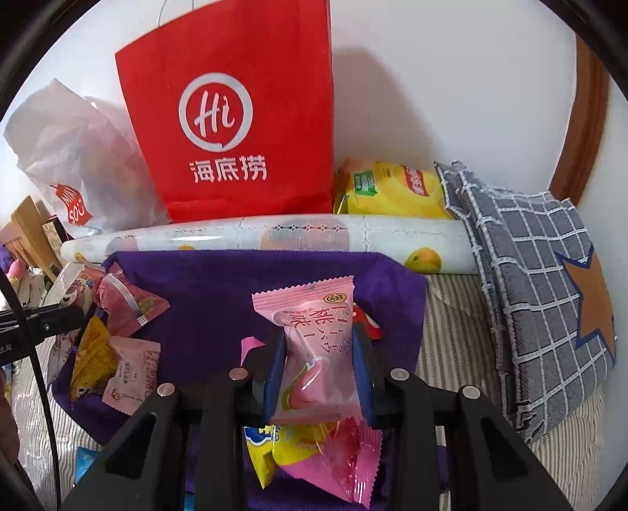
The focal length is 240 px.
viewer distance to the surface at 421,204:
26cm
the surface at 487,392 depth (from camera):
16cm
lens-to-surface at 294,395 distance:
9cm
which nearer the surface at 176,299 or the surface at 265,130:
the surface at 265,130
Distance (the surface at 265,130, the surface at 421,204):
19cm
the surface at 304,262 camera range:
22cm
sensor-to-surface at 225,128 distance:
19cm
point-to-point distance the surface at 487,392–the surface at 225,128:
35cm
